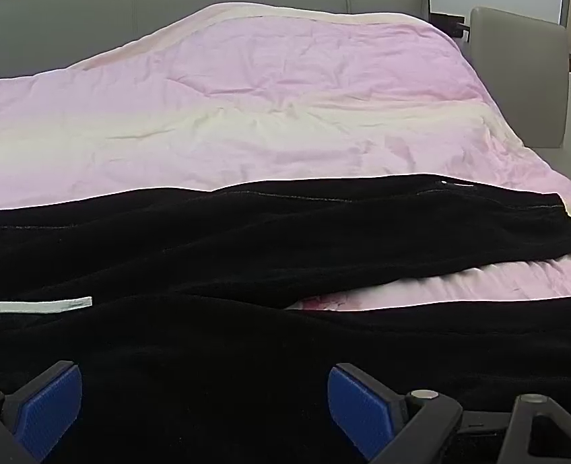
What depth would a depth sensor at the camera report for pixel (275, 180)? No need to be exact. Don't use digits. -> Sixty-eight centimetres
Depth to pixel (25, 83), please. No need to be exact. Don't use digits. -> One hundred three centimetres
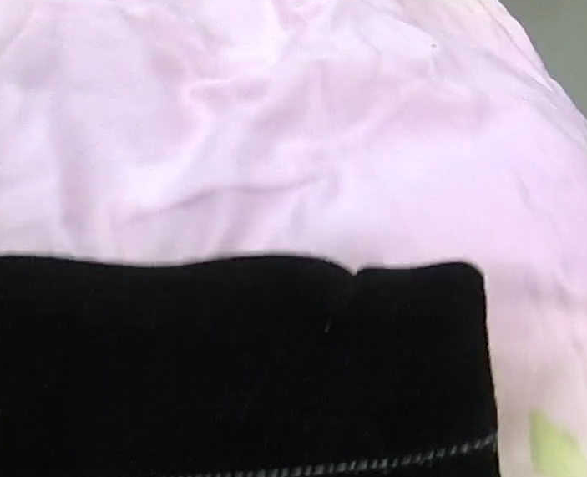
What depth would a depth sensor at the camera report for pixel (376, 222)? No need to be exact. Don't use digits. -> Nineteen centimetres
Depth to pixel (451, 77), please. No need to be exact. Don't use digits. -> Twenty-three centimetres
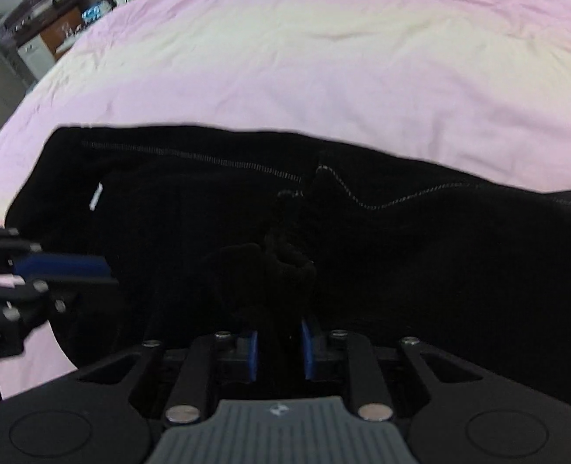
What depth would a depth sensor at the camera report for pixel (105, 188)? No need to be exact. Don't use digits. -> Thirty-two centimetres
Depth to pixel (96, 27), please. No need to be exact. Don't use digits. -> Seventy-five centimetres
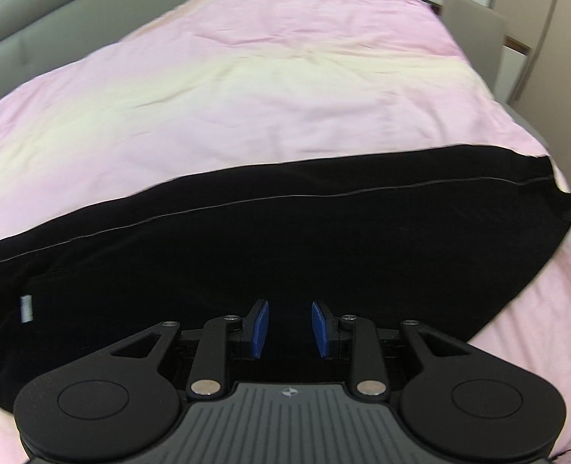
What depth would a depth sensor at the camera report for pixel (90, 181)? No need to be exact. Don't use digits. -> Thirty-four centimetres
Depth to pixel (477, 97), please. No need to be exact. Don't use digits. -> Forty-four centimetres
